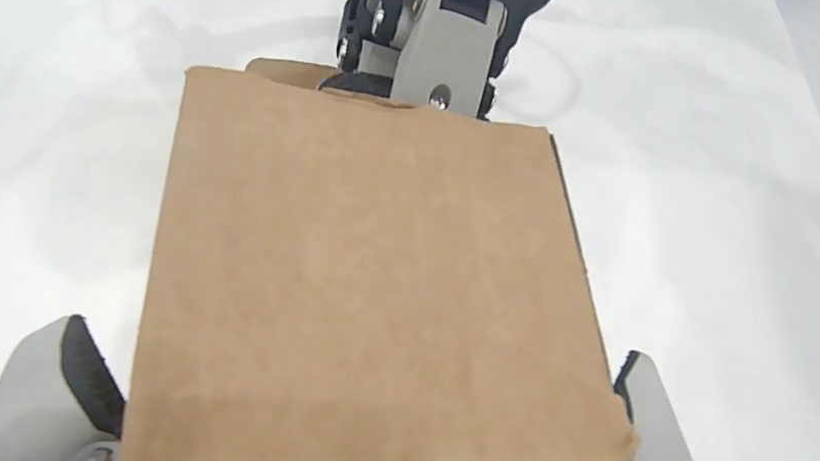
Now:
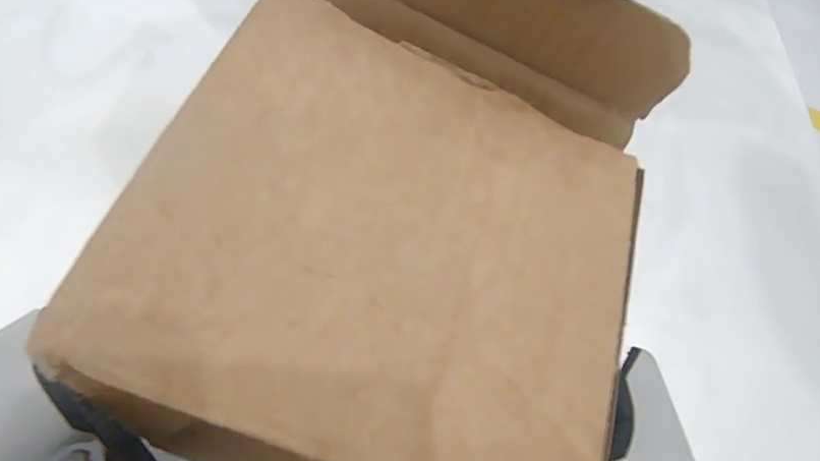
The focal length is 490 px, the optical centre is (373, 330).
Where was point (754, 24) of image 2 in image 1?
[774, 55]
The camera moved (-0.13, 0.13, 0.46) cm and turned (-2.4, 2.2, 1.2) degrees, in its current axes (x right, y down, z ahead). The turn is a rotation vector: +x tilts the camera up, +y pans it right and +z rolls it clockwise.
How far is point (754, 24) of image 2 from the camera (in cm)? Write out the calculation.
Match in image 1: (774, 55)
Lens distortion: too large to triangulate
Estimated depth ≈ 32.4 cm
